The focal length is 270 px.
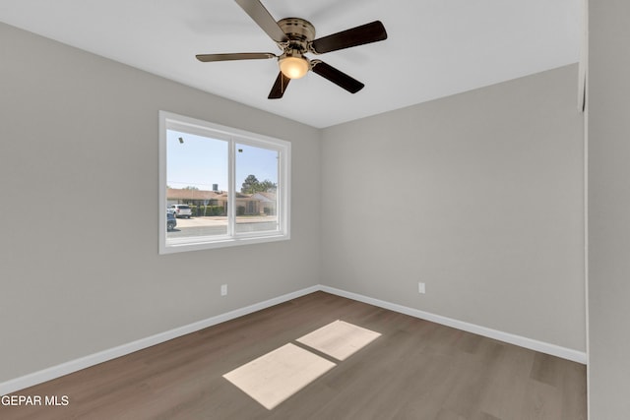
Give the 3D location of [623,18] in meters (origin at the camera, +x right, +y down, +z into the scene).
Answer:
(0.99, -0.61, 0.87)

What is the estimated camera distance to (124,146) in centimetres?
243

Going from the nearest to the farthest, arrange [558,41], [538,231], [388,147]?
[558,41] → [538,231] → [388,147]

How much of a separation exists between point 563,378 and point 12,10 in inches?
186

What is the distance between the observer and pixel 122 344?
2430 mm

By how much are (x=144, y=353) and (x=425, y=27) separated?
139 inches

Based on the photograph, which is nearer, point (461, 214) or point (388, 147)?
point (461, 214)

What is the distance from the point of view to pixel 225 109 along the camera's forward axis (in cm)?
318

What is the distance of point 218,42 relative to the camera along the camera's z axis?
2.13 m

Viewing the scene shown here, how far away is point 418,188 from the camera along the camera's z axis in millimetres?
3320

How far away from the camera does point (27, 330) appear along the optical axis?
6.54 feet

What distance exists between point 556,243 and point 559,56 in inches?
62.5

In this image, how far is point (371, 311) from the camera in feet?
11.5

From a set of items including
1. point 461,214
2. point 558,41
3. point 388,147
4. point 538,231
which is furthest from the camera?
point 388,147

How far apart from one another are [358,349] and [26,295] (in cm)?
269

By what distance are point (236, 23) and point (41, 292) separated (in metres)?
2.45

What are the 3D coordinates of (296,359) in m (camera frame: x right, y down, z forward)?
(-0.16, 1.31, 2.39)

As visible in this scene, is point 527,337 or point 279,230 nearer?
point 527,337

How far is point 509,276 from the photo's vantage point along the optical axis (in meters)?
2.68

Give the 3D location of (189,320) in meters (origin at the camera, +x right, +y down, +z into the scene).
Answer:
(-1.33, 1.17, 2.88)

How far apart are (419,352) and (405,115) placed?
2.67m

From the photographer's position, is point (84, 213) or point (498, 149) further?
point (498, 149)

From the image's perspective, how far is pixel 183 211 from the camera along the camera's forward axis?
116 inches
